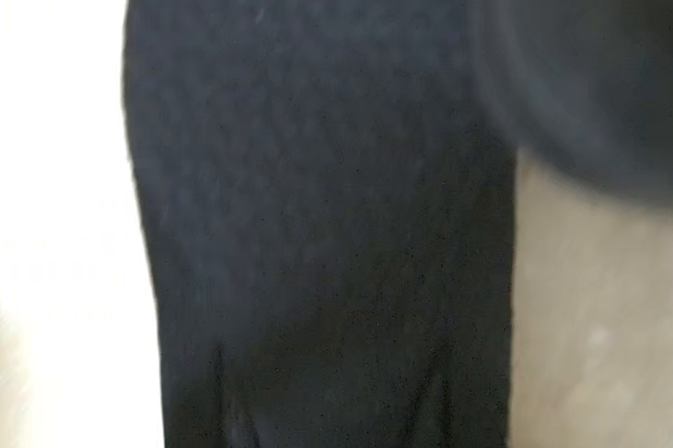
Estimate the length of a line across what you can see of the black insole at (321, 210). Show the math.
Real size: about 7.5 cm
Opposite edges: (141, 210), (511, 210)
Apparent size = 511 - 141 = 370 px
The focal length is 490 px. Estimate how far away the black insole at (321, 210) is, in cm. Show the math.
Depth = focal length * real size / apparent size = 490 * 7.5 / 370 = 9.9 cm
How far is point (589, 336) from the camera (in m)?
0.09
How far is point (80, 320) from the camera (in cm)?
11.4
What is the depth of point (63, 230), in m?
0.11
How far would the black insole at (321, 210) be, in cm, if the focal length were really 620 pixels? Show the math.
Depth = focal length * real size / apparent size = 620 * 7.5 / 370 = 12.6 cm
